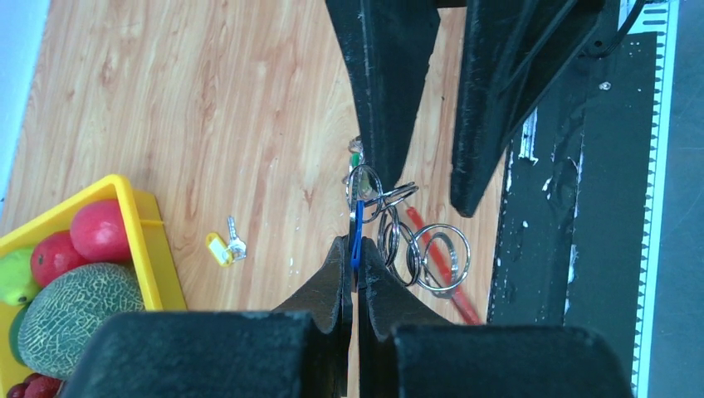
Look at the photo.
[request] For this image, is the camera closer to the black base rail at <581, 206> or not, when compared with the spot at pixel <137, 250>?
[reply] Yep
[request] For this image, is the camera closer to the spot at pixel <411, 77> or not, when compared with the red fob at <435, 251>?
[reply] Yep
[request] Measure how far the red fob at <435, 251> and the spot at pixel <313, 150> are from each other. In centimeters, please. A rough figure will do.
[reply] 18
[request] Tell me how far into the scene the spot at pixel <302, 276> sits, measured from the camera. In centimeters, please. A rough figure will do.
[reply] 40
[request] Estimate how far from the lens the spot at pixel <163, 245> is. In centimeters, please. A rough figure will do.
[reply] 44
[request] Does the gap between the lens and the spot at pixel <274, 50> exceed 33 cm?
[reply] Yep
